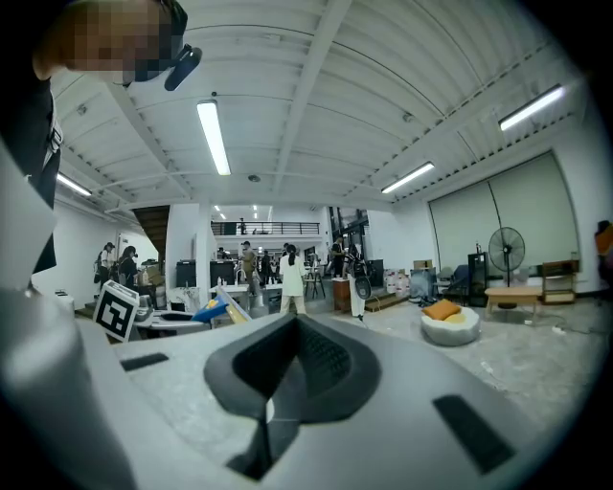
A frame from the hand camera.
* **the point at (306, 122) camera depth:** 1.50 m
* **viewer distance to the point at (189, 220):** 3.43 m
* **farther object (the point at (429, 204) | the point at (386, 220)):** the point at (386, 220)
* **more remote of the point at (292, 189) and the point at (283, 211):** the point at (283, 211)
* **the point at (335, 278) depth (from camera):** 3.30 m
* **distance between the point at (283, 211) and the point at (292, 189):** 2.47 m
